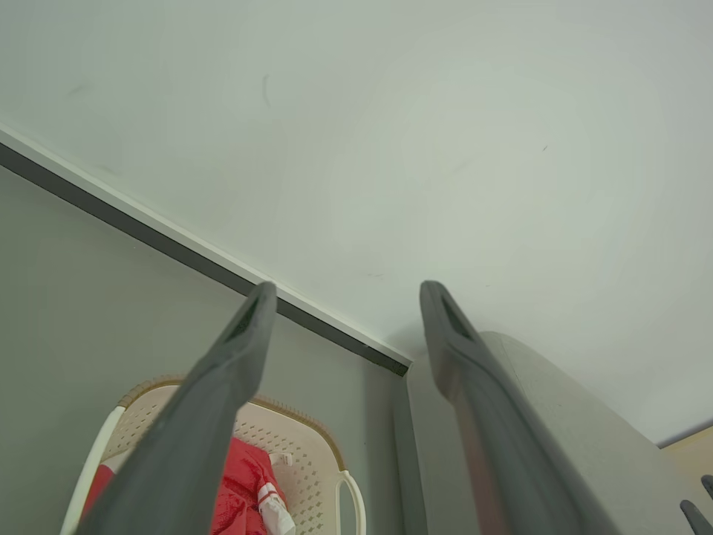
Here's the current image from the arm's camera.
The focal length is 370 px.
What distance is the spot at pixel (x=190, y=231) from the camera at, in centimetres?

64.2 cm

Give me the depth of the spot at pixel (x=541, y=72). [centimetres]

49.8 cm

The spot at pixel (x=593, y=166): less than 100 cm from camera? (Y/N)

Y

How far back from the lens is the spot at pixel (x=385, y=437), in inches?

30.3 in

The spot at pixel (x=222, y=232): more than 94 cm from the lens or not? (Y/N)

N

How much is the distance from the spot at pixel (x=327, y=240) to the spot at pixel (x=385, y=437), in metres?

0.429 m

